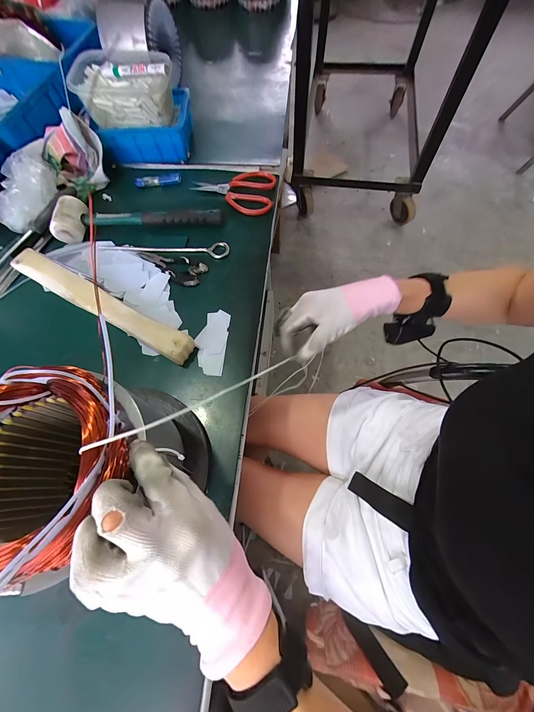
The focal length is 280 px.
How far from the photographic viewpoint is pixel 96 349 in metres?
0.41

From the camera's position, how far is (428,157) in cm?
130.4

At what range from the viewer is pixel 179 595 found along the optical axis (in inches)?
6.68

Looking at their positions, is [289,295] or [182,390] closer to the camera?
[182,390]

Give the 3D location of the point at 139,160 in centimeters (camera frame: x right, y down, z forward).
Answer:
(-24.9, -38.1, 54.1)

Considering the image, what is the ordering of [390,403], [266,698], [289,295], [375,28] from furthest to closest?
[375,28] > [289,295] > [390,403] > [266,698]

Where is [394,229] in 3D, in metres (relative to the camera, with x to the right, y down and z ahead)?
(0.704, -0.702, 1.539)

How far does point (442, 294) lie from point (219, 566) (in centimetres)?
36.8

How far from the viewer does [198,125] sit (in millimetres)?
576

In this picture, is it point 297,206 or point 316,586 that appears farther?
point 297,206

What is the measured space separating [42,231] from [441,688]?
93.2cm

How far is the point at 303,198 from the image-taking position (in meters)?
1.42

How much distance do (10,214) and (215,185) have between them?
0.34 metres

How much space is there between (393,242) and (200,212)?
1.49 meters

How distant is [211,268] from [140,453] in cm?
33.4

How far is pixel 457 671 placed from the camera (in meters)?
0.38

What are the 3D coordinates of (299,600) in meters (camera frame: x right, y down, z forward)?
(0.101, 0.754, 0.858)

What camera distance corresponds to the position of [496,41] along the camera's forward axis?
1575mm

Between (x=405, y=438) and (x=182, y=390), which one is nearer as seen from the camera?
(x=182, y=390)

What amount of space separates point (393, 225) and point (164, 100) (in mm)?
1384

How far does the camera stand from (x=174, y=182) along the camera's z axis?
0.52 metres

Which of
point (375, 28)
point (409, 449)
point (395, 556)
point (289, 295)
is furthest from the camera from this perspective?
point (375, 28)

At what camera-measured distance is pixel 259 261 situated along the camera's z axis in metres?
0.49
